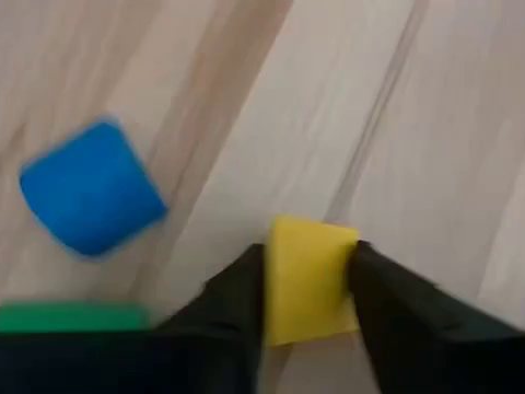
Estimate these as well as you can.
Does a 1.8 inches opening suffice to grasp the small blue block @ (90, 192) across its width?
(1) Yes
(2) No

(1) Yes

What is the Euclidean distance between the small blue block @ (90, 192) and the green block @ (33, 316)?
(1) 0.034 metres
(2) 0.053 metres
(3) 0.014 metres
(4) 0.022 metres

(1) 0.034 metres

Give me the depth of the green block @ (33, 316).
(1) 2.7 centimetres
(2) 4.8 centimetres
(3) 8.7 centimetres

(3) 8.7 centimetres

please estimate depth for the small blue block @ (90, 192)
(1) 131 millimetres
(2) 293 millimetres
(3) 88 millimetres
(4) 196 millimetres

(3) 88 millimetres

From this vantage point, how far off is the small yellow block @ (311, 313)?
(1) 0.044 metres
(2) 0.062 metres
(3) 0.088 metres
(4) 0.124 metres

(3) 0.088 metres

